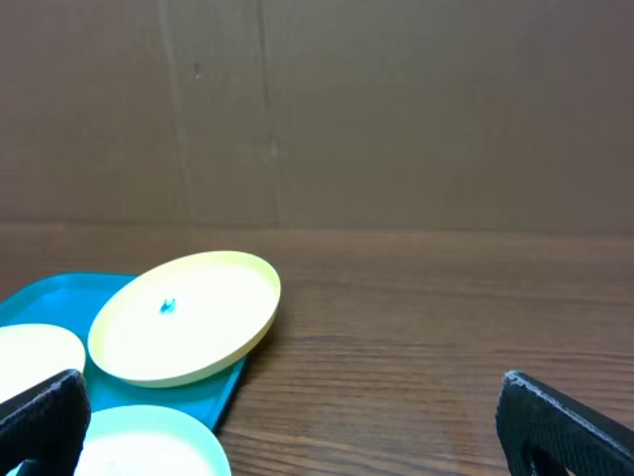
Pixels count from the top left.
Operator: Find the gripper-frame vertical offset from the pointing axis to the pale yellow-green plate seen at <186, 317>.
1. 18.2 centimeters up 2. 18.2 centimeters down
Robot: 2
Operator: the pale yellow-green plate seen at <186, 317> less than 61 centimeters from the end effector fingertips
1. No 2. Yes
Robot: 2
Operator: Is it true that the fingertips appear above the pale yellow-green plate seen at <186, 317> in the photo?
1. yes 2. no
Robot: 2
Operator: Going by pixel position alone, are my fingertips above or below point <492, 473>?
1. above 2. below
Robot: 1
